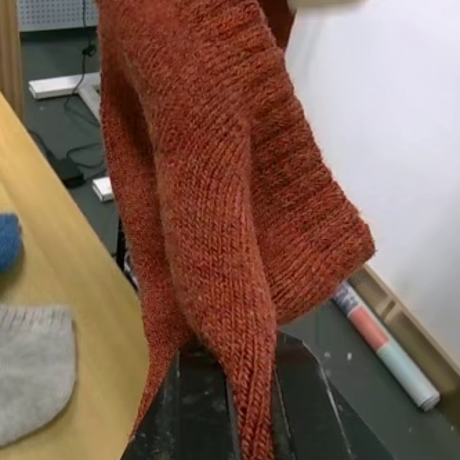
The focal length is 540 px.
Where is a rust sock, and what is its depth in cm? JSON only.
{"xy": [245, 234], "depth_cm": 8.7}
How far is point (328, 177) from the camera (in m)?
0.10
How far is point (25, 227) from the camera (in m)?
0.33
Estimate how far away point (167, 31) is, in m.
0.10
